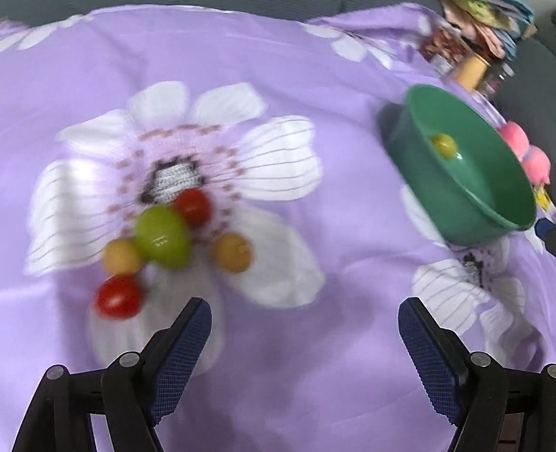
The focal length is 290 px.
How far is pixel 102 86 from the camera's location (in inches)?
8.69

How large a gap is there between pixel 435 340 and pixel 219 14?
497 millimetres

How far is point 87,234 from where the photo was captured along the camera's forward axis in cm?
16.1

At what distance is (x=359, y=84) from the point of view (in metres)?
0.360

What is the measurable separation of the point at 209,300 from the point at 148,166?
10.3 cm

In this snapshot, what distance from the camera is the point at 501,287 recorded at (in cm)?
25.9

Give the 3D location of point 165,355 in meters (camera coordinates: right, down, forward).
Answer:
(-0.035, 0.039, 0.078)

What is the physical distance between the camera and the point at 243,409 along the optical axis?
14.7 centimetres

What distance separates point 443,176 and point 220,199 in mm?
183

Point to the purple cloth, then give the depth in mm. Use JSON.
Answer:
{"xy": [309, 277], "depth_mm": 205}

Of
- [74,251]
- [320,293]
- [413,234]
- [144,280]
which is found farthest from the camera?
[413,234]

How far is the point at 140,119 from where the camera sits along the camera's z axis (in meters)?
0.196

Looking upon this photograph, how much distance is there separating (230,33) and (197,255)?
32.6 cm

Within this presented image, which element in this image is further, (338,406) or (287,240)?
(287,240)

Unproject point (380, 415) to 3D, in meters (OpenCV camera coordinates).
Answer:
(0.065, 0.127, 0.154)

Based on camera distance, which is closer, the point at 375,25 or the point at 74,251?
the point at 74,251

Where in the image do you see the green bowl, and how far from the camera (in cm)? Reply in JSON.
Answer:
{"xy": [473, 202], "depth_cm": 19.7}

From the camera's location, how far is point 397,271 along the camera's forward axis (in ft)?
0.692

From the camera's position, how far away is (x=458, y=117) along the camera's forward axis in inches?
12.42
